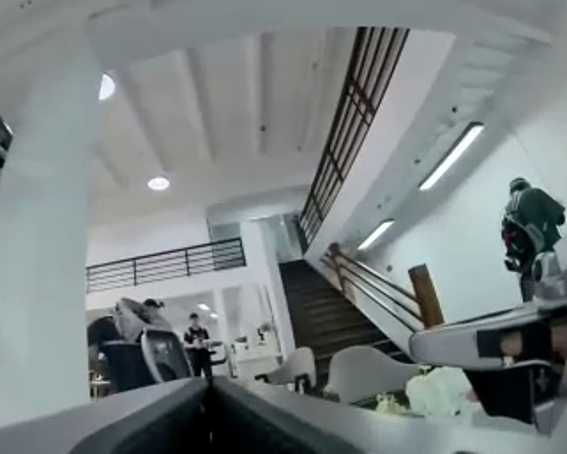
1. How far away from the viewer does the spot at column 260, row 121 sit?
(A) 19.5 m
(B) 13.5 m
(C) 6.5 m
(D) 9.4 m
(C) 6.5 m
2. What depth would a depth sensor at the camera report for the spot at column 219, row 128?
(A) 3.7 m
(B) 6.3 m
(B) 6.3 m
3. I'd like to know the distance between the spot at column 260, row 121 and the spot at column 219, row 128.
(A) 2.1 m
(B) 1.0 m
(B) 1.0 m
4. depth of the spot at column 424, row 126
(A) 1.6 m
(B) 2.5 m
(B) 2.5 m
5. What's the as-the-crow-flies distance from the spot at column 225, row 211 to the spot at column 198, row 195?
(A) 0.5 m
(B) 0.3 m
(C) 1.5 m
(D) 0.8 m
(D) 0.8 m
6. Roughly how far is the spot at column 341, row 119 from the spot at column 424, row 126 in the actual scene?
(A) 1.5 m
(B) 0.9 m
(A) 1.5 m
